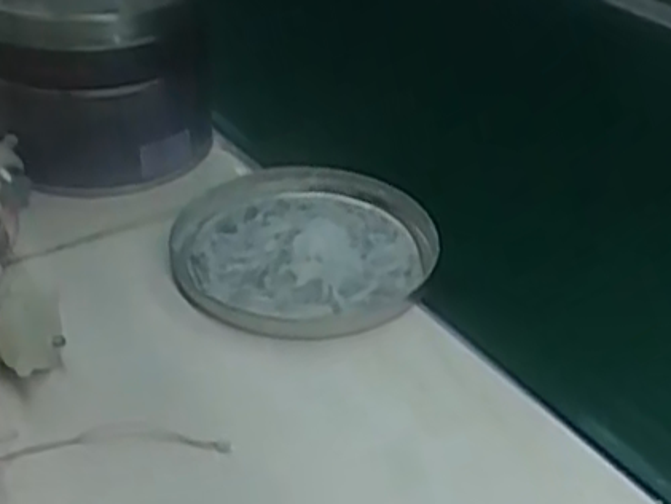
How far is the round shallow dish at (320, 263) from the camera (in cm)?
48.1
